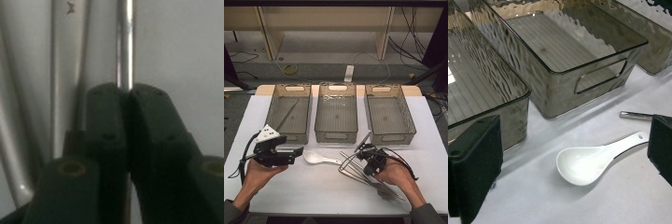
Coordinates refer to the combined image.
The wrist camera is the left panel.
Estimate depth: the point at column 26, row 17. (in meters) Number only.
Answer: 0.108
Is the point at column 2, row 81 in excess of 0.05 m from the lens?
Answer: yes
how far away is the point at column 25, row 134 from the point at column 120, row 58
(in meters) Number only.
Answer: 0.039
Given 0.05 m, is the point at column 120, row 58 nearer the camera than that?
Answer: no
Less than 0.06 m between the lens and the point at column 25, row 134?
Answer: no
